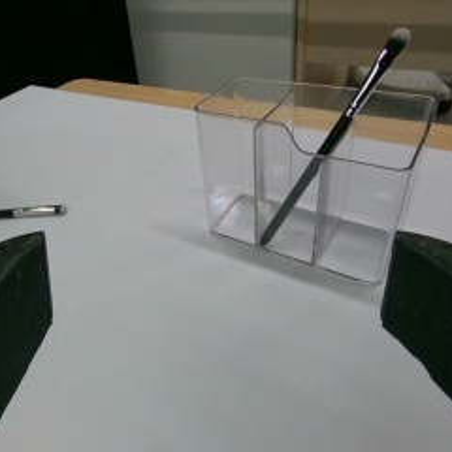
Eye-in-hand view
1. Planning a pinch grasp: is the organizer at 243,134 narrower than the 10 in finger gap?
Yes
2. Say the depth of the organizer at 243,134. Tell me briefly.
Roughly 9.6 in.
